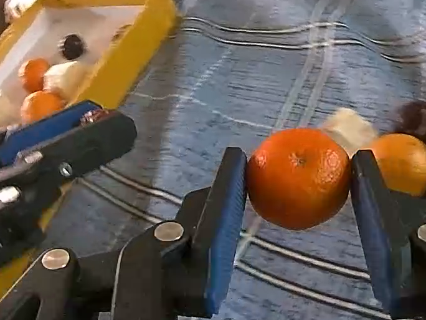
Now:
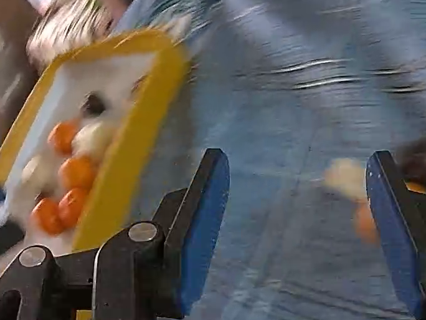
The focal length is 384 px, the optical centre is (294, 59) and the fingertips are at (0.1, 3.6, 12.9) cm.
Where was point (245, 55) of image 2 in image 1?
[240, 15]
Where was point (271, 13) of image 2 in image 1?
out of view
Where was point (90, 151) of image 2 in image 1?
[60, 87]
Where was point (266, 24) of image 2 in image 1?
out of view
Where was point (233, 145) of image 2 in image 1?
[219, 95]
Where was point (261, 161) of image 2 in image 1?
[247, 112]
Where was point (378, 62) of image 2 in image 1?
[378, 33]
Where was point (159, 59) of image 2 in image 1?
[148, 12]
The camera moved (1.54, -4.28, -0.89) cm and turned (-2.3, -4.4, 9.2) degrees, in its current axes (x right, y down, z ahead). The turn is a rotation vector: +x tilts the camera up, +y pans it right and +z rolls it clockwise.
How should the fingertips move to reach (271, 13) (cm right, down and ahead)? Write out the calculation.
Match in image 1: out of view, so can't triangulate
Estimated depth ≈ 35.1 cm
Right of the camera = (x - centre x) × depth / focal length = (271 - 294) × 35.1 / 384 = -2.1 cm
Down from the camera = (y - centre y) × depth / focal length = (13 - 59) × 35.1 / 384 = -4.2 cm
Offset = (right, down, depth) - fingertips = (-2.1, -4.2, 35.1) - (0.1, 3.6, 12.9) = (-2.2, -7.8, 22.2) cm
Between the fingers? no
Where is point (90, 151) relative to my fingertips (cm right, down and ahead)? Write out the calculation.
Match in image 1: (60, 87)
Lens distortion: too large to triangulate
Estimated depth ≈ 30.8 cm
Right of the camera ≈ -18.7 cm
Down from the camera ≈ 8.4 cm
Offset = (right, down, depth) - fingertips = (-18.7, 8.4, 30.8) - (0.1, 3.6, 12.9) = (-18.8, 4.8, 17.9) cm
Between the fingers? no
